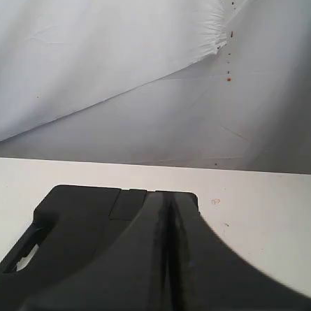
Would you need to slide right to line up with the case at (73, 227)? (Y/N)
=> N
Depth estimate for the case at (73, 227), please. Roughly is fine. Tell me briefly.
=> I'd estimate 416 millimeters.
